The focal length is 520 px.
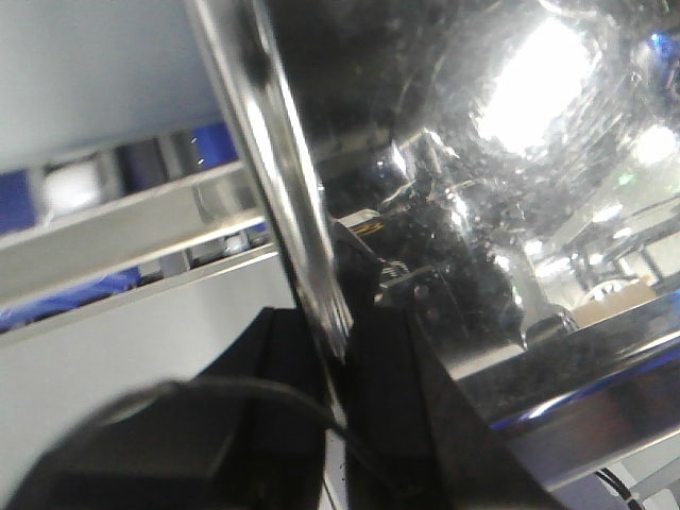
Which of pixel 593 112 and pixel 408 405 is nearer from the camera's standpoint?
pixel 408 405

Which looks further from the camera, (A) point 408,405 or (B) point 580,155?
(B) point 580,155

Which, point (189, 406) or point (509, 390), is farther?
point (509, 390)

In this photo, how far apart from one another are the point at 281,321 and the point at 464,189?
78 mm

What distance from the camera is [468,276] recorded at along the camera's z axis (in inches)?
6.50

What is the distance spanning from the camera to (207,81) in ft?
0.51

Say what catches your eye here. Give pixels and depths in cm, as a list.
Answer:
- tray (478,211): 16.1 cm

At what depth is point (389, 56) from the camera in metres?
0.14

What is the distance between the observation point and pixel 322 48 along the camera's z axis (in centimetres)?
13.9

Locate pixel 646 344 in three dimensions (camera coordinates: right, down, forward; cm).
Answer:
(11.3, 4.0, 18.7)

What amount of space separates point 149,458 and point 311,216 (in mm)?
87

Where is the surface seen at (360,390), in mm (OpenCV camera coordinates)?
(5, 25, 84)

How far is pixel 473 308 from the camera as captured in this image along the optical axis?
169 mm

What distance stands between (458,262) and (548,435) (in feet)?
0.23

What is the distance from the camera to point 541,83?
6.03 inches

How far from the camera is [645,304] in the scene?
185 millimetres

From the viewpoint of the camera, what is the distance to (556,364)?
0.598 ft

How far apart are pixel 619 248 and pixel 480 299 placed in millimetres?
52
